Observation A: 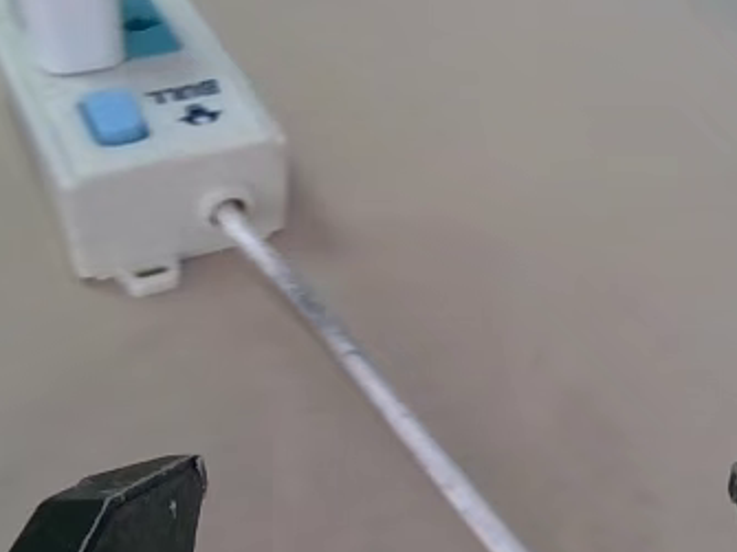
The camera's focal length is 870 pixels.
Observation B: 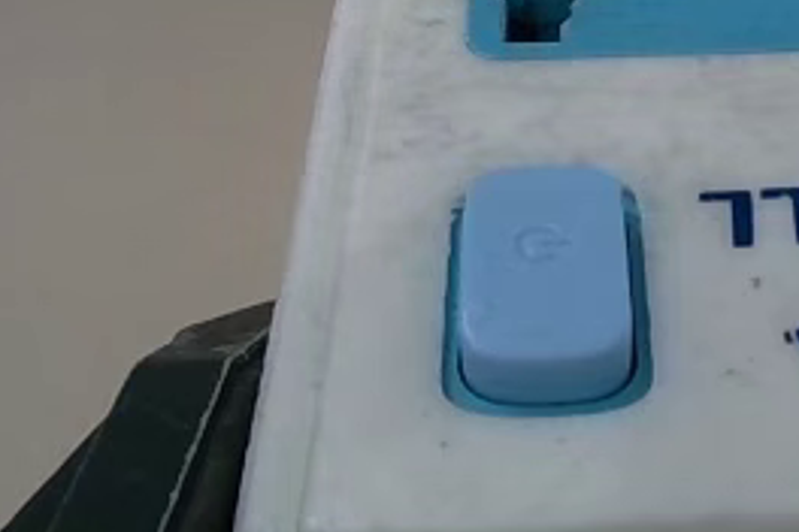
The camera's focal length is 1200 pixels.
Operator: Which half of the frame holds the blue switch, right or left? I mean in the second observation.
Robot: right
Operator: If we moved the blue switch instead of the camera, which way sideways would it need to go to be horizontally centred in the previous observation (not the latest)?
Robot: right
